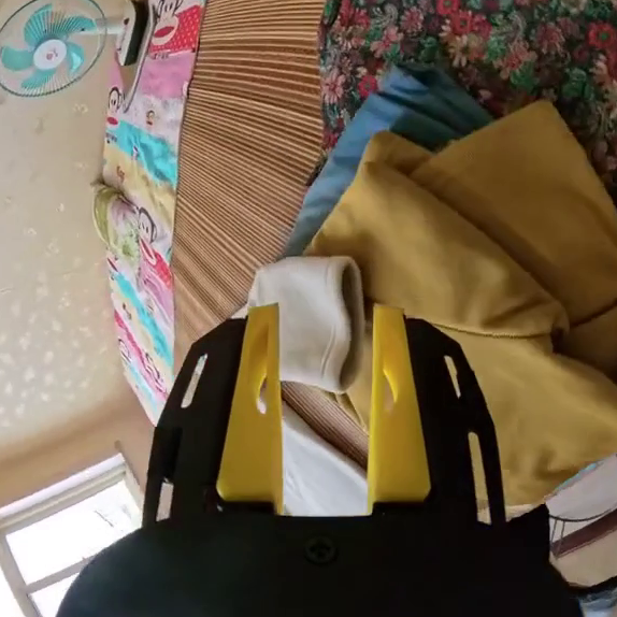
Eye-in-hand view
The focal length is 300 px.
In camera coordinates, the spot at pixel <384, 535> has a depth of 4.5 centimeters.
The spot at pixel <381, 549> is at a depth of 4.3 centimeters.
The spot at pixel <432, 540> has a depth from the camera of 4.3 centimeters.
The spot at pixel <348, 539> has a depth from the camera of 4.5 centimeters.
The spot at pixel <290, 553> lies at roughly 4.3 centimeters from the camera.
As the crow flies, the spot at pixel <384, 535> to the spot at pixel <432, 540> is 0.9 centimeters.
